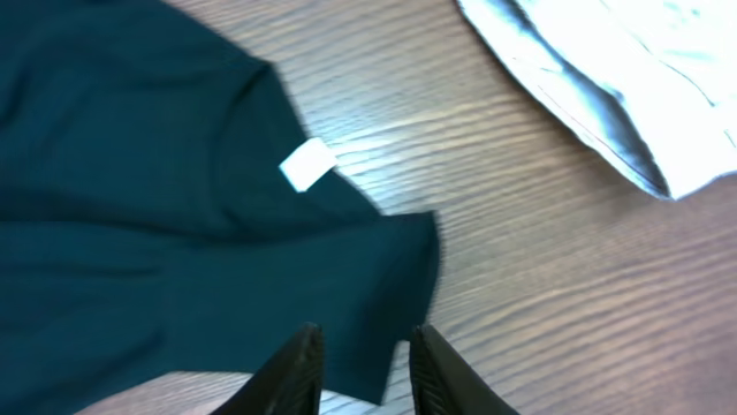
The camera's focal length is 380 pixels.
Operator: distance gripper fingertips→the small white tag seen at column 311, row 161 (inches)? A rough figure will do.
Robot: about 9 in
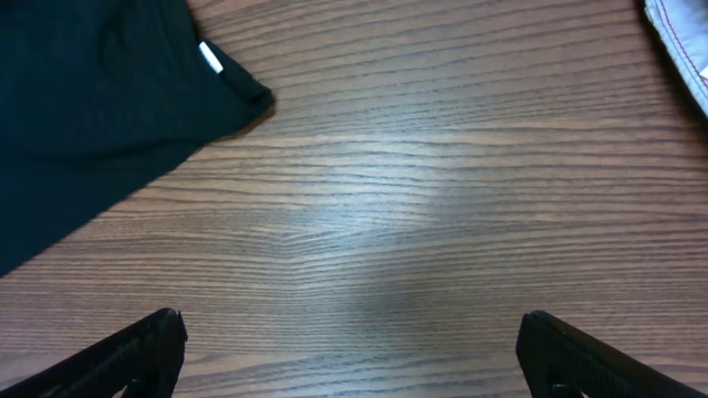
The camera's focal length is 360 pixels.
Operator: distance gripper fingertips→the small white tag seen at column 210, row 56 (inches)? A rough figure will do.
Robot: about 10 in
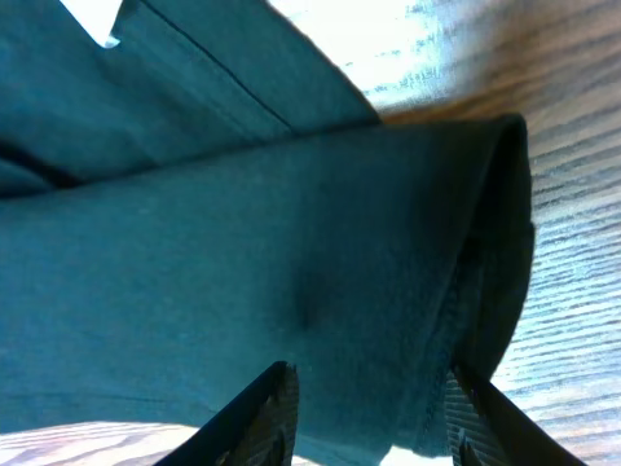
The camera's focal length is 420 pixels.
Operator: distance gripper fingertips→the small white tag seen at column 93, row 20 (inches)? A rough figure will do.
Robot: about 4 in
